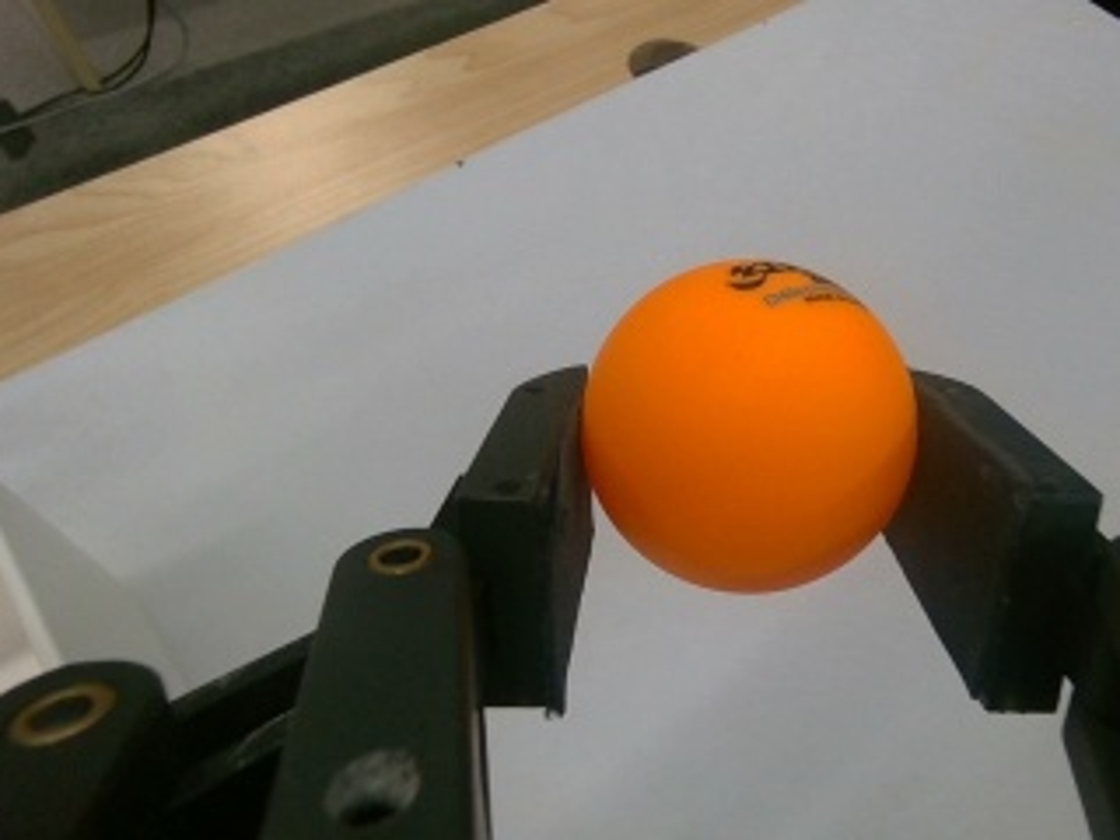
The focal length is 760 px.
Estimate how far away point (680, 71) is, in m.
0.39
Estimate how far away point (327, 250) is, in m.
0.31
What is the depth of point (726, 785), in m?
0.23
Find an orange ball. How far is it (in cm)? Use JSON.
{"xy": [750, 428], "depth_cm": 8.3}
